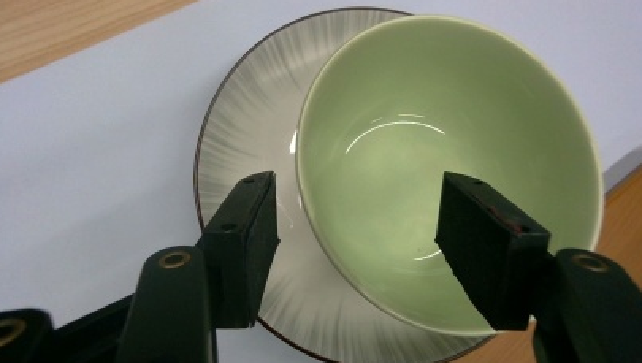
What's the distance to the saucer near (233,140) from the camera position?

Approximately 235 mm

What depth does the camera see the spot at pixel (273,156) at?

Approximately 245 mm

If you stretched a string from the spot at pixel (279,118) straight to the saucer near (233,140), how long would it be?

Approximately 38 mm

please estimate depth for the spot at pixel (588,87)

Approximately 323 mm

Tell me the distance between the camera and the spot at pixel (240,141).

Approximately 237 mm

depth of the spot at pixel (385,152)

Approximately 246 mm

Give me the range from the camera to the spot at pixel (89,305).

Approximately 201 mm

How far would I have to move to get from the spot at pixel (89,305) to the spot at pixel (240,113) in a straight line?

Approximately 148 mm

